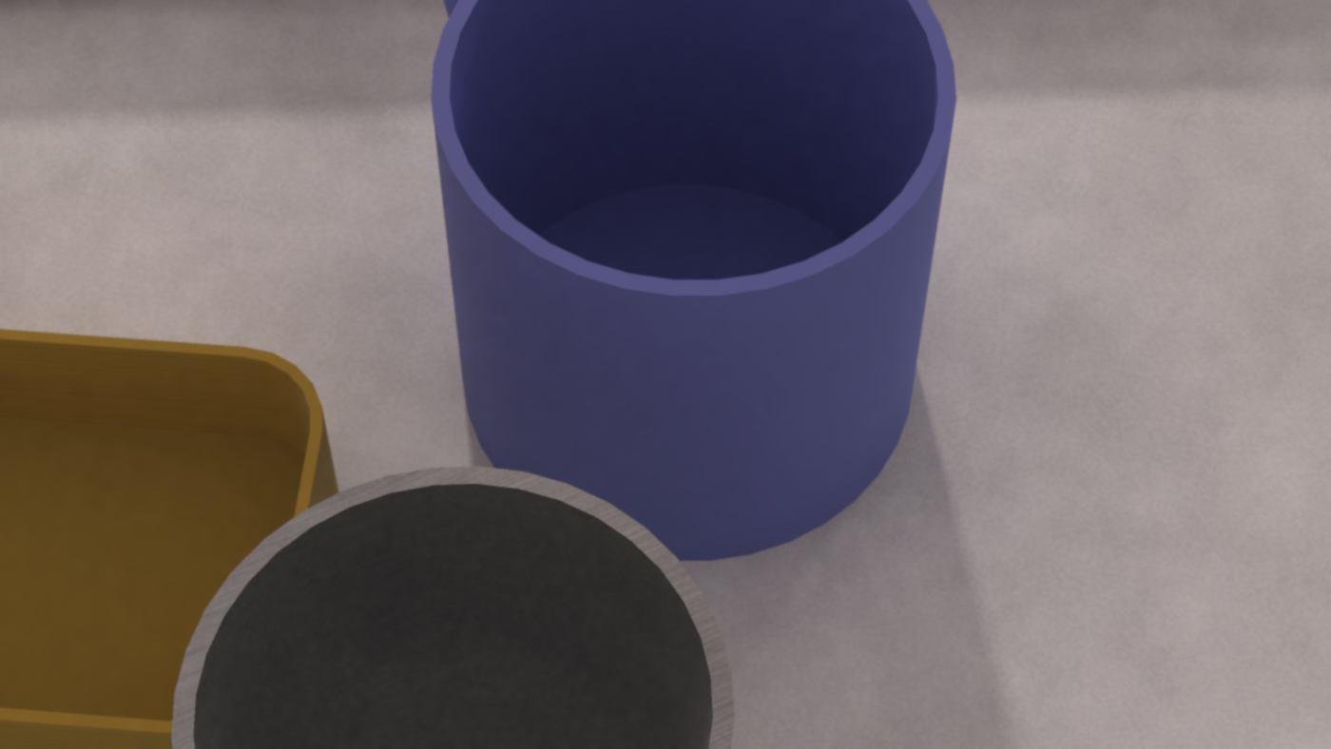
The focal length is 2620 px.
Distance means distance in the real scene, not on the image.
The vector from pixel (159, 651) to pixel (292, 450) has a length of two inches.
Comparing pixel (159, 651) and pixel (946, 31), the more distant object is pixel (946, 31).
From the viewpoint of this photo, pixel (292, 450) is nineteen inches away.
